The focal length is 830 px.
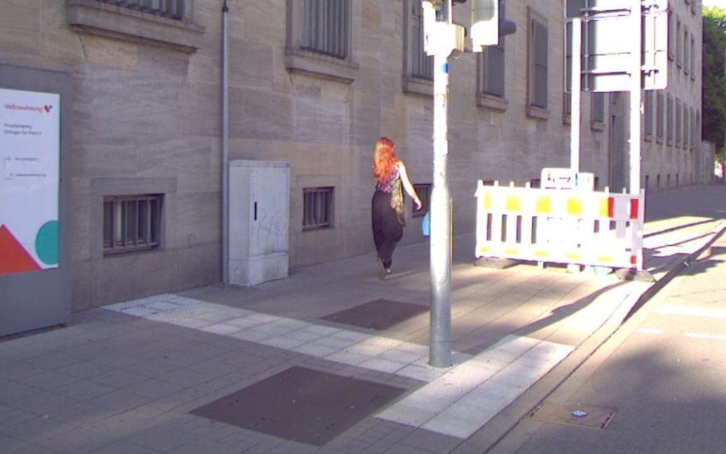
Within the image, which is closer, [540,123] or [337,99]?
[337,99]

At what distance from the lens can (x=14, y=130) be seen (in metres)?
6.08

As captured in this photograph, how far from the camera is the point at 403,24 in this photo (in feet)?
41.7

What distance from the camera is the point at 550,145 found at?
66.9 ft

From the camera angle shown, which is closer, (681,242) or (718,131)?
(681,242)

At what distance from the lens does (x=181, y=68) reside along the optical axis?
8208mm

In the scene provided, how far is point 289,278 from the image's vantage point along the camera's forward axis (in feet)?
30.5

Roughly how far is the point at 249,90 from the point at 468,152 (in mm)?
6903

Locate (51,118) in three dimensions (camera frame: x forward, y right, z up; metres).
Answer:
(6.37, -2.40, 0.81)

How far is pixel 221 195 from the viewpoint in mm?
8865

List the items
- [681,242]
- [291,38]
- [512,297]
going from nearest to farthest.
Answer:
[512,297] < [291,38] < [681,242]

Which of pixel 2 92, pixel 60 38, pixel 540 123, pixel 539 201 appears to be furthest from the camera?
pixel 540 123

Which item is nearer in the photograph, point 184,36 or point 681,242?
point 184,36

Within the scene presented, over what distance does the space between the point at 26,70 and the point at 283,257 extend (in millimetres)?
3932

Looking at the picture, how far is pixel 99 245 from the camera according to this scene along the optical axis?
7.34m

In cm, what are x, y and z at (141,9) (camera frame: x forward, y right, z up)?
(790, -214, 202)

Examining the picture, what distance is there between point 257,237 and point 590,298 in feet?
11.9

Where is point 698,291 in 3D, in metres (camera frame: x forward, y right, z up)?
(10.07, 4.05, -0.74)

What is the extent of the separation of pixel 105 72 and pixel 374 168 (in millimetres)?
3514

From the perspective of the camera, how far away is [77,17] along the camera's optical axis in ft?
22.6

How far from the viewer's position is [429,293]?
8.95 m

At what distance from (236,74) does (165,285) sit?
2367mm

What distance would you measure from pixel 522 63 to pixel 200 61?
1130 cm
